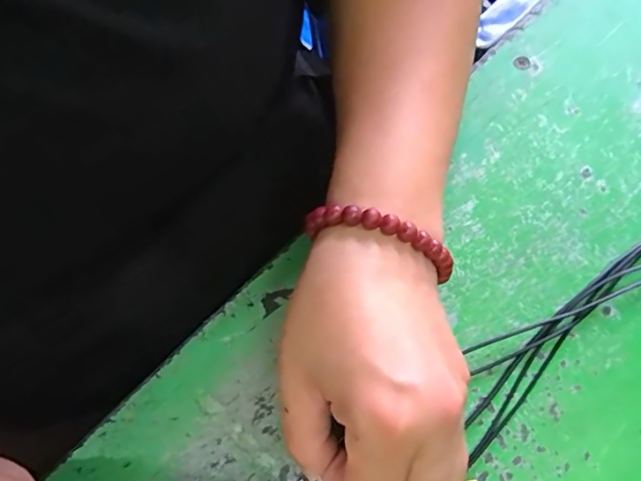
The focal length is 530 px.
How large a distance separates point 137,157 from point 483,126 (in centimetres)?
19.4

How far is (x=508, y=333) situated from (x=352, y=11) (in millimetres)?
170

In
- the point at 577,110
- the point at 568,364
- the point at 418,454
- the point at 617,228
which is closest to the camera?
the point at 418,454

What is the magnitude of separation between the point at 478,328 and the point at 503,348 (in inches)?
0.60

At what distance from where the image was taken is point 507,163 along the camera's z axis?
28.8 centimetres

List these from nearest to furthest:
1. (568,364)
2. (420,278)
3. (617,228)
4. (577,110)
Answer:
1. (420,278)
2. (568,364)
3. (617,228)
4. (577,110)

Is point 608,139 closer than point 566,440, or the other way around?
point 566,440

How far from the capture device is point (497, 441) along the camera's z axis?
22.9 cm

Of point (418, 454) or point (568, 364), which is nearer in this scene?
point (418, 454)

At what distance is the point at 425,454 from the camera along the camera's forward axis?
7.03 inches

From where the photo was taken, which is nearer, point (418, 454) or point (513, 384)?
point (418, 454)

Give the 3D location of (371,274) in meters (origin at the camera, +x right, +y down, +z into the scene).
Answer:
(0.020, 0.014, 0.200)

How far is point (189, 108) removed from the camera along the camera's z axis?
0.993 feet

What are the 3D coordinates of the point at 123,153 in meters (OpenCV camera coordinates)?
(-0.107, -0.046, 0.308)

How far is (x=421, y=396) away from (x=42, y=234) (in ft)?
0.77

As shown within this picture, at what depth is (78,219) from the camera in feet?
1.02

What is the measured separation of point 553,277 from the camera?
25.9 centimetres

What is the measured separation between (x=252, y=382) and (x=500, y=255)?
0.14 metres

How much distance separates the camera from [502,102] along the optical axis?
0.31 meters

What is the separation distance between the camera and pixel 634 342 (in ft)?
0.79

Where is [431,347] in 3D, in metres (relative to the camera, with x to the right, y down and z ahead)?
(0.042, 0.040, 0.193)

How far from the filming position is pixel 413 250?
8.37 inches

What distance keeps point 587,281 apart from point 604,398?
0.06 m
